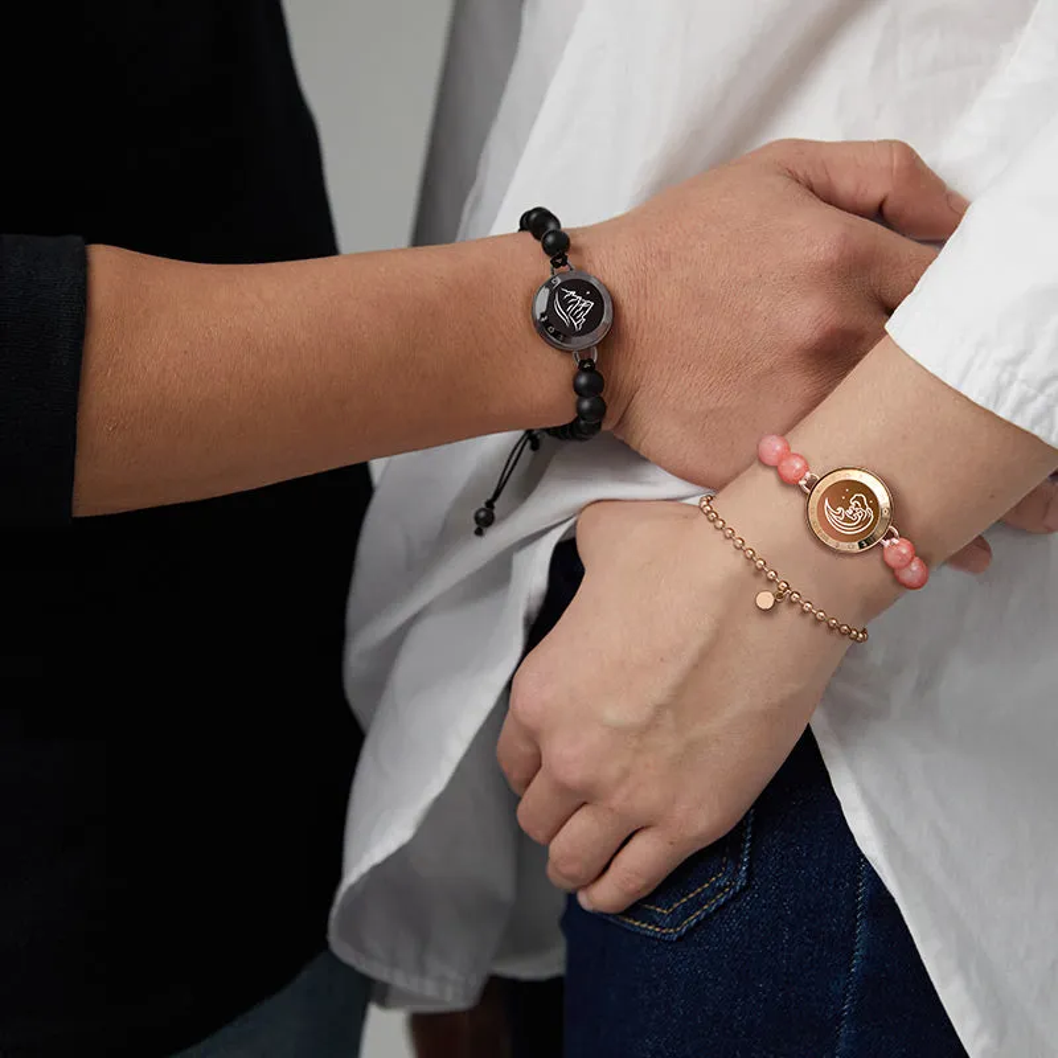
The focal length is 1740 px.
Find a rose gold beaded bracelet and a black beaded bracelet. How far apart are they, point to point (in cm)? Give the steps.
Rose gold beaded bracelet: at (776, 579), depth ≈ 46.9 cm
Black beaded bracelet: at (569, 333), depth ≈ 50.1 cm
Difference across the image ≈ 8.9 cm
Depth difference = 50.1 − 46.9 = 3.2 cm
Total distance = √(difference across the image² + depth difference²) = √(8.9² + 3.2²) = 9.5 cm
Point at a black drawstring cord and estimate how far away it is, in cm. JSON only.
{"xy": [503, 480], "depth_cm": 55.5}
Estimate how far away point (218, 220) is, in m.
0.583
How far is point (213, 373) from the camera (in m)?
0.482
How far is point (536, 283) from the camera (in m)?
0.509
